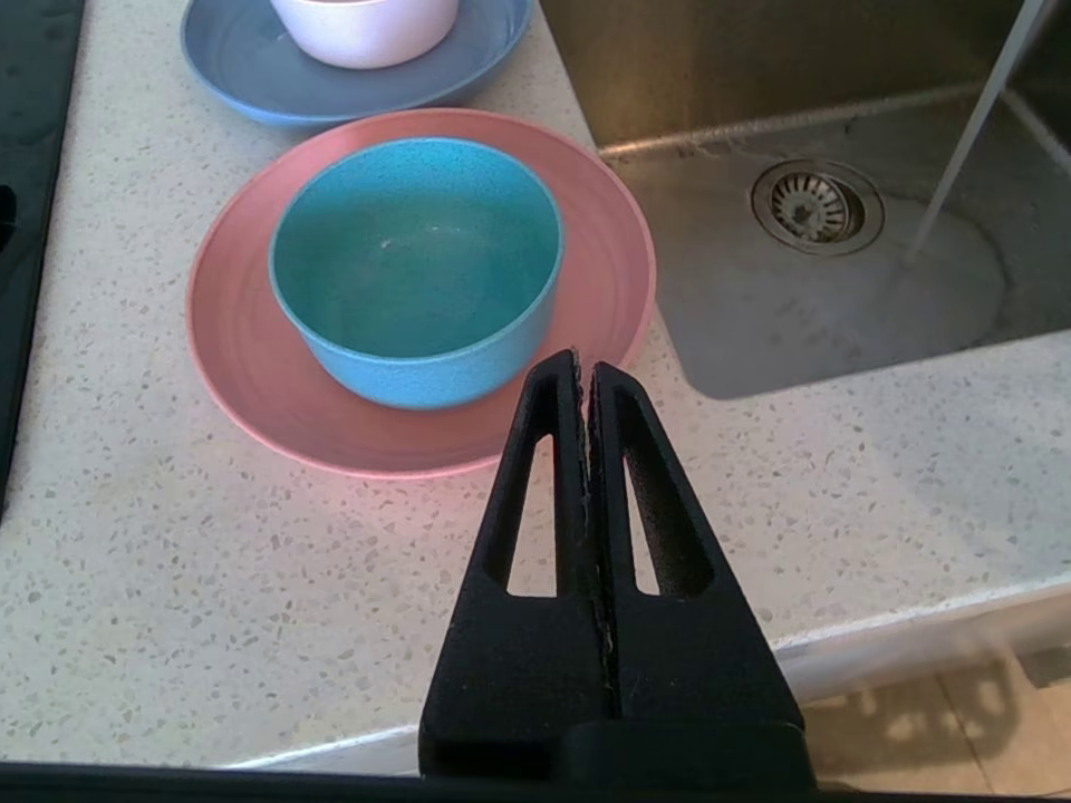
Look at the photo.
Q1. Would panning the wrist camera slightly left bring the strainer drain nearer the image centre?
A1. no

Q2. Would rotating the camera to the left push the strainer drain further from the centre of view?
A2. yes

